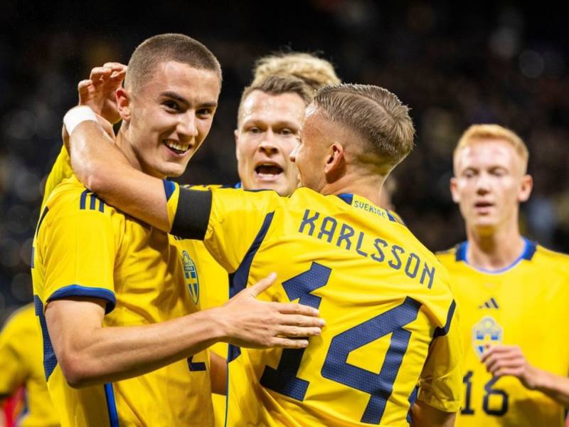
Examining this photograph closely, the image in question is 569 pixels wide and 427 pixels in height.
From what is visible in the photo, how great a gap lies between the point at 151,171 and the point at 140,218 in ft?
2.27

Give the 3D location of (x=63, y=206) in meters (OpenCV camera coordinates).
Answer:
(-0.77, -0.03, 5.39)

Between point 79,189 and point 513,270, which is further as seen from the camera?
point 513,270

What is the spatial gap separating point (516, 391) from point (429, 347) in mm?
3619

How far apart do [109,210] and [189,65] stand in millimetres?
820

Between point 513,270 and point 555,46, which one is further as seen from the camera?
point 555,46

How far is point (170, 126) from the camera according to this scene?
19.5 feet

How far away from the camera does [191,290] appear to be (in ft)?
20.1

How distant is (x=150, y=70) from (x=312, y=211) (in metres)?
0.97

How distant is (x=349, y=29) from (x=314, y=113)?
23797 mm

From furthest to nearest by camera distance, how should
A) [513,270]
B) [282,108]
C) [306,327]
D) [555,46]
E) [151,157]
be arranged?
[555,46]
[513,270]
[282,108]
[151,157]
[306,327]

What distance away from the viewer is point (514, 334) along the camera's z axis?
9562mm

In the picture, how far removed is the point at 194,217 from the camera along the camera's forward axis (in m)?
5.30

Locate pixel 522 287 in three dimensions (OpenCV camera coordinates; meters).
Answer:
(1.52, 0.47, 9.85)

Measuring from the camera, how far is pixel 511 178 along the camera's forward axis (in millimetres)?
10195

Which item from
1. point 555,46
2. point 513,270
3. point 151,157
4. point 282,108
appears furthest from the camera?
point 555,46

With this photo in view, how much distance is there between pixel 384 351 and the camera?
5383 millimetres

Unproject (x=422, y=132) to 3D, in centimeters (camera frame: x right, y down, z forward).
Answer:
(231, -135, 2572)

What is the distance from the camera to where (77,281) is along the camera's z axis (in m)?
4.98

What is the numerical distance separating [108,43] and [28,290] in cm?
624

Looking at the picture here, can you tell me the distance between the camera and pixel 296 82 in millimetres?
8602

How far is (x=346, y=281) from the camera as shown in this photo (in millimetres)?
5332

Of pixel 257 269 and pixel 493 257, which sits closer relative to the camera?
pixel 257 269
